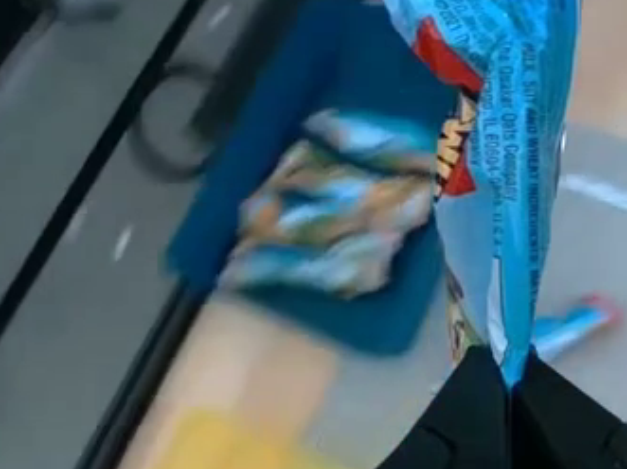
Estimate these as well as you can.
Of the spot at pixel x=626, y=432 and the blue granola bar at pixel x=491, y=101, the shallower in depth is the spot at pixel x=626, y=432.
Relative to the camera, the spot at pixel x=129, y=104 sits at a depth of 186.9cm.
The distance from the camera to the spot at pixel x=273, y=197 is 50.3cm.
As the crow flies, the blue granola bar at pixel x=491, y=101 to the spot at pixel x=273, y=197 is 41.7cm.
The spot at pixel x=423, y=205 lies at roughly 44.3cm from the camera.
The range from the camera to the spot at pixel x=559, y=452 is 6.4cm.
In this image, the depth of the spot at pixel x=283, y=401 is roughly 46.0cm.
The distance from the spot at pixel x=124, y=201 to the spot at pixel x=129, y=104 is 31.9cm.
